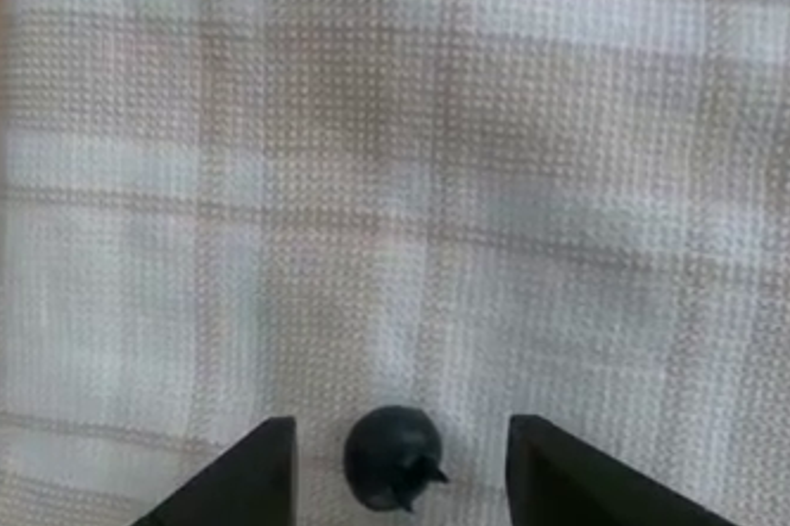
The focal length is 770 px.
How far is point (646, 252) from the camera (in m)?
0.112
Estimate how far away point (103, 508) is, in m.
0.130
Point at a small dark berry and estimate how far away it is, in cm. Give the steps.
Location: (392, 460)
Edge pixels: (384, 406), (401, 511)
Apparent span = √((401 − 384)² + (511 − 406)²) = 106 px
Actual span ≈ 1.6 cm
Depth = focal length × actual span / apparent span = 770 × 1.6 / 106 = 11.6 cm
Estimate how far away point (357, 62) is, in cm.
11.5
